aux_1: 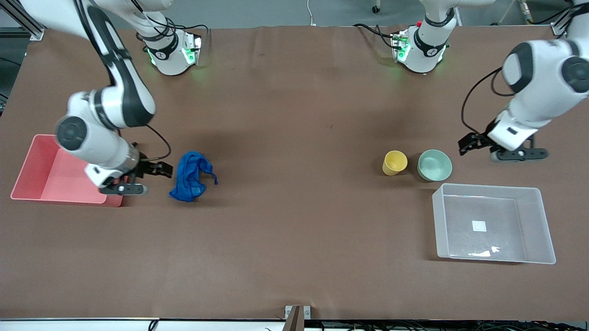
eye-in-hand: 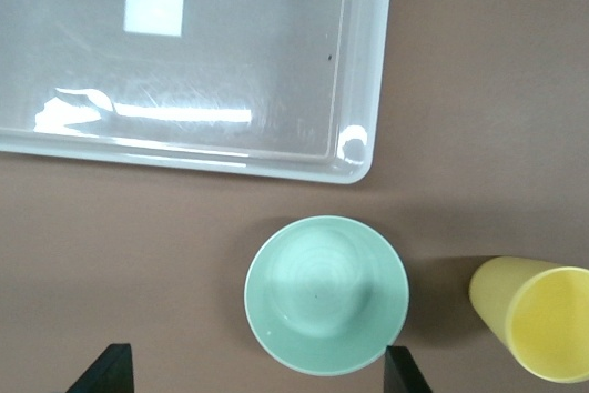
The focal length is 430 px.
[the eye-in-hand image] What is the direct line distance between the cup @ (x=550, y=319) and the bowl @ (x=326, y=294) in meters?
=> 0.171
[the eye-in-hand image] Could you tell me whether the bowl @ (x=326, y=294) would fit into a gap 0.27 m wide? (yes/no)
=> Yes.
